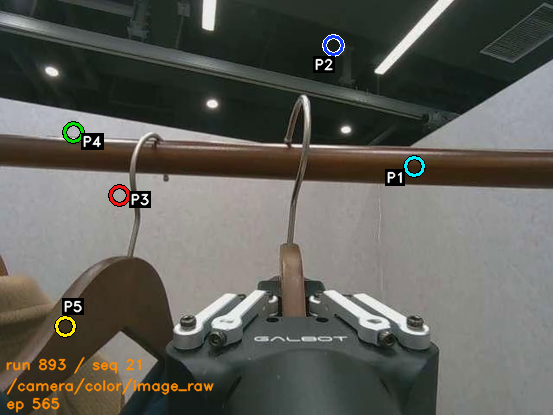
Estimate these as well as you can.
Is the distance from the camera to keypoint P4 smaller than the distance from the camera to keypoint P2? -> Yes.
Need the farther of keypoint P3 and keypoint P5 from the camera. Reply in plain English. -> Seen from the camera, of keypoint P3 and keypoint P5 the further one is keypoint P3.
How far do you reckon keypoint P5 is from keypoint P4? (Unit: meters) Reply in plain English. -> Taking depth into account, keypoint P5 and keypoint P4 are 1.94 meters apart.
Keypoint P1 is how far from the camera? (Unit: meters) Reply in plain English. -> Along the camera's viewing axis, keypoint P1 is 0.20 meters out.
